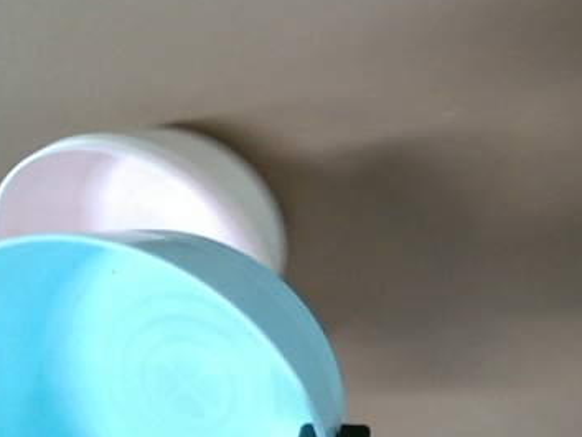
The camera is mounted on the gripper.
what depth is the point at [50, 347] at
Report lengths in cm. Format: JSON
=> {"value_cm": 20.3}
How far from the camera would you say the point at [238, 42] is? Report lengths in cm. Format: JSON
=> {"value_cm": 25.8}
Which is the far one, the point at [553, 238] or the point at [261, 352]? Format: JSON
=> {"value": "point at [553, 238]"}
